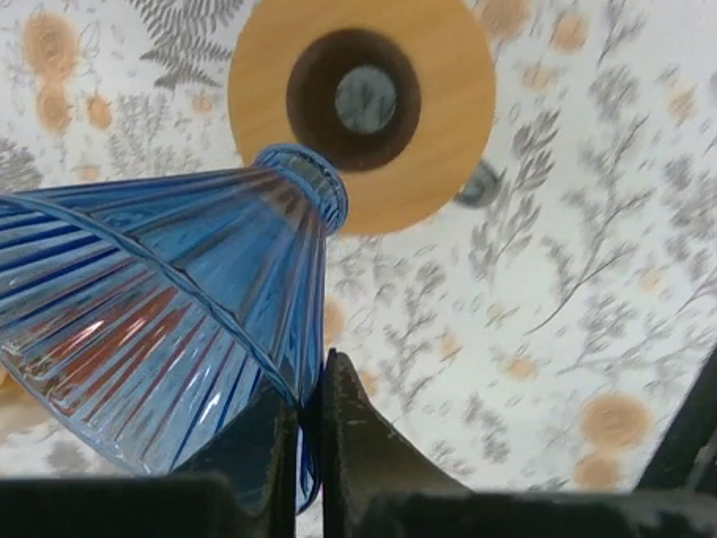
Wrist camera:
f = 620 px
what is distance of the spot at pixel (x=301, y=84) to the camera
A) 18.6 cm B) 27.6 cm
B) 27.6 cm
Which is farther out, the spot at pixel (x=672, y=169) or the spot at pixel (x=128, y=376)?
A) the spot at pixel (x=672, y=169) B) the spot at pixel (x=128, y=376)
A) the spot at pixel (x=672, y=169)
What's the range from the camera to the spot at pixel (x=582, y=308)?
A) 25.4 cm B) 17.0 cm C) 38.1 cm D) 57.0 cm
C) 38.1 cm
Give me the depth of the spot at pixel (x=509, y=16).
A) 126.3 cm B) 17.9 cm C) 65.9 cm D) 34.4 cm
D) 34.4 cm
